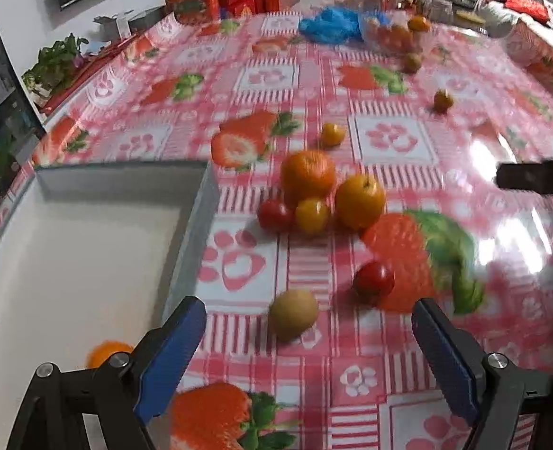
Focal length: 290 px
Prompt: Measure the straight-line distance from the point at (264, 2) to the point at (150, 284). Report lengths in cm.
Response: around 271 cm

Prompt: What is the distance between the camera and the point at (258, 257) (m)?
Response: around 0.19 m

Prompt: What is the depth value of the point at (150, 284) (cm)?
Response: around 18 cm

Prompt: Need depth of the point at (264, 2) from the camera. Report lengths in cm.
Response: around 203 cm

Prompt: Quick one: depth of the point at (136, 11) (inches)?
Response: around 62 in

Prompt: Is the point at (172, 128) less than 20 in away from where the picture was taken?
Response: yes

